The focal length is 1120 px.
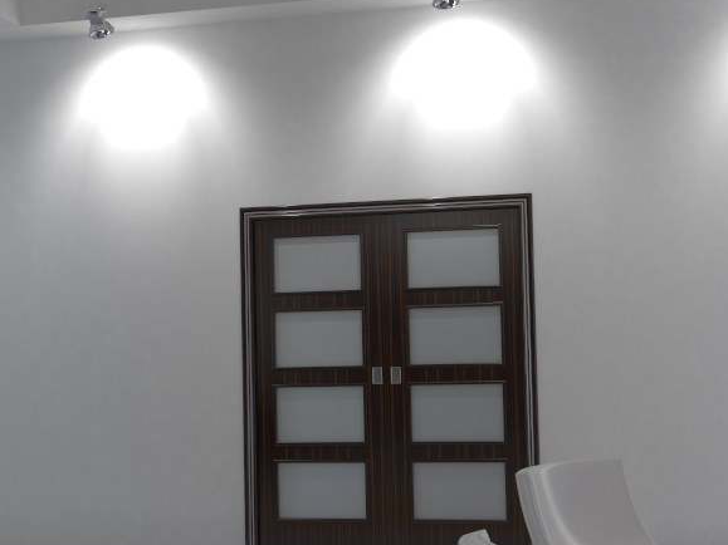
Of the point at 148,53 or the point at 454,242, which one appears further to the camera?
the point at 148,53

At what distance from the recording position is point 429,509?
21.2 feet

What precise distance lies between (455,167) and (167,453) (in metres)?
2.45

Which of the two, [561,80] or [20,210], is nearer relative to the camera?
[561,80]

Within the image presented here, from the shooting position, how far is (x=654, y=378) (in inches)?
243

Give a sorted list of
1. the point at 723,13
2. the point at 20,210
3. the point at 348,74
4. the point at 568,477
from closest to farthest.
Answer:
1. the point at 568,477
2. the point at 723,13
3. the point at 348,74
4. the point at 20,210

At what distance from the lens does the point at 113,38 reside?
7045 mm

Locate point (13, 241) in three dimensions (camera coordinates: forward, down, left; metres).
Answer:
(7.12, -0.19, 2.22)

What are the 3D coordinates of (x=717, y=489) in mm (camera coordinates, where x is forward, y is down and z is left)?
(6051, 1190, -1939)

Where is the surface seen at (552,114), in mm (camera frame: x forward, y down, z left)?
(6385, -904, -1082)

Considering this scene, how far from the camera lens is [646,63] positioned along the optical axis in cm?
628

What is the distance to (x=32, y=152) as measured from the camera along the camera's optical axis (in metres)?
7.13

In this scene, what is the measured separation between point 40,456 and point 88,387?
54 cm

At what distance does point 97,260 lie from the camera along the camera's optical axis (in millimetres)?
6982

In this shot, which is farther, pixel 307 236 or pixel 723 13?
pixel 307 236

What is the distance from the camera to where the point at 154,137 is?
22.8 ft

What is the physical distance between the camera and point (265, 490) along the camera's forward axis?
21.9 ft

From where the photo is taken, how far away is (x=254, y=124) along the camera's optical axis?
680cm

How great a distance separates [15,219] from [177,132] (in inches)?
47.3

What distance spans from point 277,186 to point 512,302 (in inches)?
62.1

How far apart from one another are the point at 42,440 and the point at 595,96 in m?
3.96

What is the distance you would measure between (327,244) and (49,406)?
6.68ft

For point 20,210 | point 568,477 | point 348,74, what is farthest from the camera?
point 20,210
